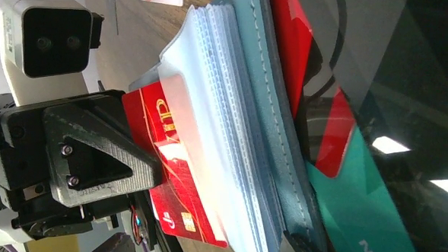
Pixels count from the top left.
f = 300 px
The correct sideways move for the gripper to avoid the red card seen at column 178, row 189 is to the right.
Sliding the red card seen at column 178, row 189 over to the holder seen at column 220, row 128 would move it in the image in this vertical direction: up.
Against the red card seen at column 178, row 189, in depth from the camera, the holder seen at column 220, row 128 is closer.
